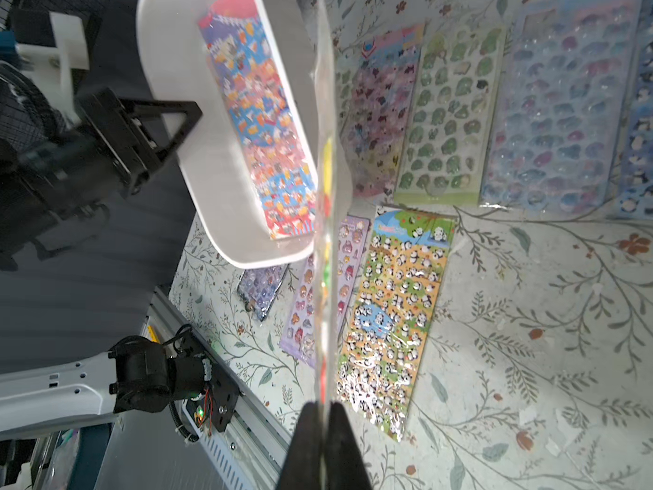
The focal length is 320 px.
Guess how far the surface at (413, 68) is from the lens. Report lengths in millimeters. Just the number. -> 399
Which sits closer to the camera, the surface at (135, 215) or the surface at (386, 331), in this frame? -> surface at (386, 331)
How distant is the surface at (135, 215) from the surface at (386, 331), in millimeters? Just the number. -> 611
Say the depth of the surface at (579, 240). Report lengths in millimeters. Just the number. -> 258
